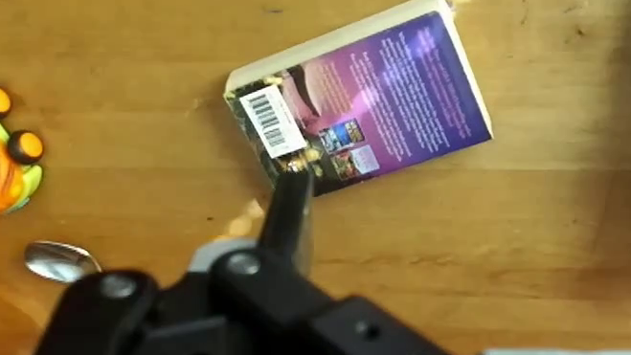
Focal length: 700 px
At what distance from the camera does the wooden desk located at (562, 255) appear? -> around 55.0 centimetres
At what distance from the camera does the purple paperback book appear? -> around 49.3 centimetres
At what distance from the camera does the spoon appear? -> around 60.7 centimetres
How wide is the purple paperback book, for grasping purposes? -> around 11.1 centimetres
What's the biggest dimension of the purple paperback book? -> around 16.9 centimetres
